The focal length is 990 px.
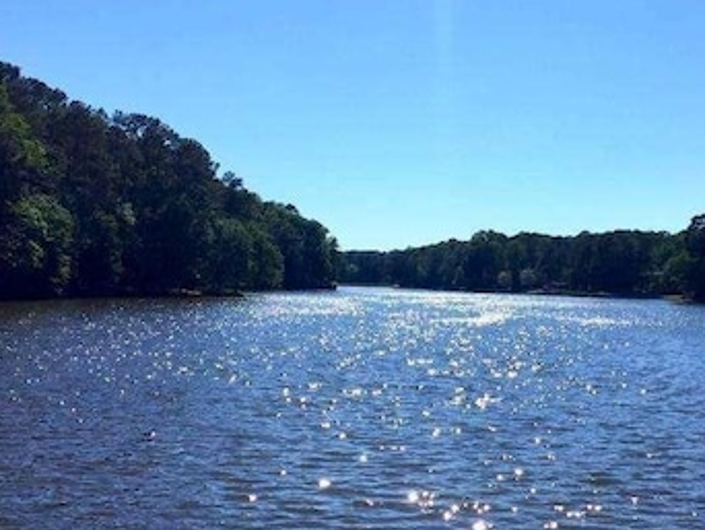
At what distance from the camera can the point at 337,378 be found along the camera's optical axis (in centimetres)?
4705

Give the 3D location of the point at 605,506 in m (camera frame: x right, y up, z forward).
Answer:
(5.32, -5.09, 20.38)

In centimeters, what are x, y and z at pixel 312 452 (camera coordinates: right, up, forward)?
(-103, -496, 2625)

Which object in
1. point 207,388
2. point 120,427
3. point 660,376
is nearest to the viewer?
point 120,427

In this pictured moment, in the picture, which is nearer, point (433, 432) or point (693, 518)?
point (693, 518)

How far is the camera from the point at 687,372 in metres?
54.5

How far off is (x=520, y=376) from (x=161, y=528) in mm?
35322

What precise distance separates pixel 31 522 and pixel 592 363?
46256 millimetres

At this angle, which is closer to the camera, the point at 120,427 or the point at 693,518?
the point at 693,518

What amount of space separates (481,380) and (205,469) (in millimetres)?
26788

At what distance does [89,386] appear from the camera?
132 ft

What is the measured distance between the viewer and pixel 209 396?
3825cm

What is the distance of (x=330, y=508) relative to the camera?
1976cm

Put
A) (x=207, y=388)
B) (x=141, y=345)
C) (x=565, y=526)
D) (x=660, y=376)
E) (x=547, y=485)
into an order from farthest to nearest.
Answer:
(x=141, y=345)
(x=660, y=376)
(x=207, y=388)
(x=547, y=485)
(x=565, y=526)

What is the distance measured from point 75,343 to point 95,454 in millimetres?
37175

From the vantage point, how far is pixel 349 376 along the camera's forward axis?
48.4 m

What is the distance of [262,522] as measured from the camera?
18.6 meters

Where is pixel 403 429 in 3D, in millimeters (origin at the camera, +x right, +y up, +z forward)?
(1612, -5206, 31045)

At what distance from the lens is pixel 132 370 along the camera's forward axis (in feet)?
156

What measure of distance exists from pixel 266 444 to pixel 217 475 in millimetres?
4420

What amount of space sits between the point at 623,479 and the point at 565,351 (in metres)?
48.5

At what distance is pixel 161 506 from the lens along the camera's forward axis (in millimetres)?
19888

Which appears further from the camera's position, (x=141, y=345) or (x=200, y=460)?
(x=141, y=345)
